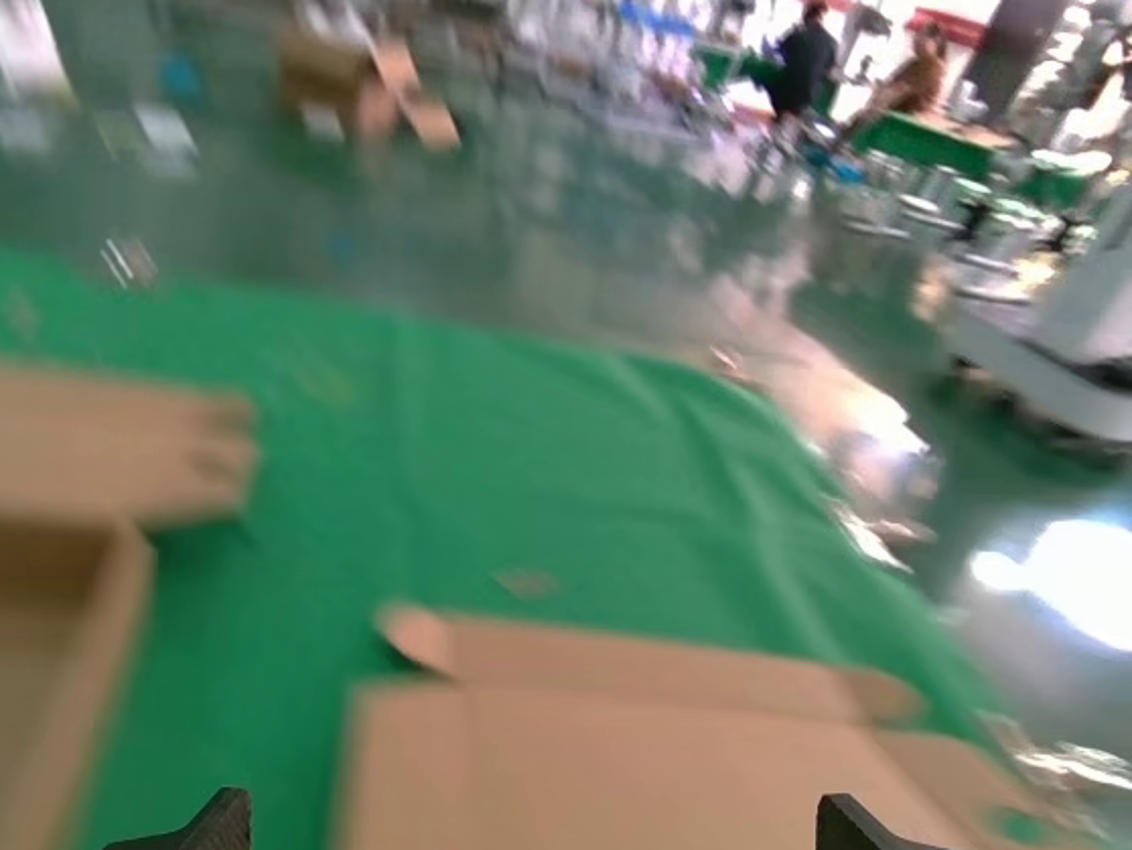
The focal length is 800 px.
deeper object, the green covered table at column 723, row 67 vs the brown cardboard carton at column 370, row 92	the green covered table
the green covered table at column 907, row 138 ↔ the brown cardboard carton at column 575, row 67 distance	301.3 centimeters
